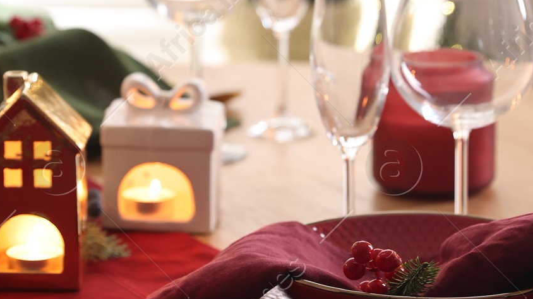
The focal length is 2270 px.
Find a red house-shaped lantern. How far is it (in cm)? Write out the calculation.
Pixel: (31, 187)
Edge pixels: (29, 74), (33, 287)
Size in the image = sqrt((33 - 29)**2 + (287 - 74)**2) = 213 px
True size ~ 15.0 cm
Distance from the camera = focal length * true size / size in the image = 2270 * 15.0 / 213 = 159.9 cm
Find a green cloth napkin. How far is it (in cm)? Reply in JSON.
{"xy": [40, 55], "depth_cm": 199.6}
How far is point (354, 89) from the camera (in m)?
1.624
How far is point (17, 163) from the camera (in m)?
1.592
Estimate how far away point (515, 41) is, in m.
1.600
